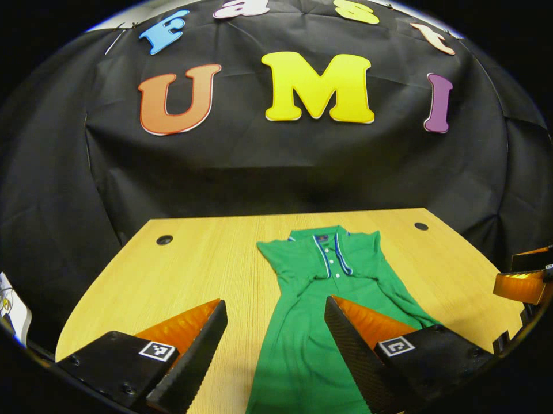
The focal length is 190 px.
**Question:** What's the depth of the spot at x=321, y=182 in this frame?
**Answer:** ~54.8 centimeters.

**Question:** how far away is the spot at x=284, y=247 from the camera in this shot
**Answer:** ~38.6 centimeters.

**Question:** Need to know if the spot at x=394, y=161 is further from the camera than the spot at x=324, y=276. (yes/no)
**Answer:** Yes.

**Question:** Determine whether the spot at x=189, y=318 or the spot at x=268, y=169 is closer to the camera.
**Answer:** The spot at x=189, y=318.

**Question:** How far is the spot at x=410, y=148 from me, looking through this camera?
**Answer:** ~46.3 centimeters.

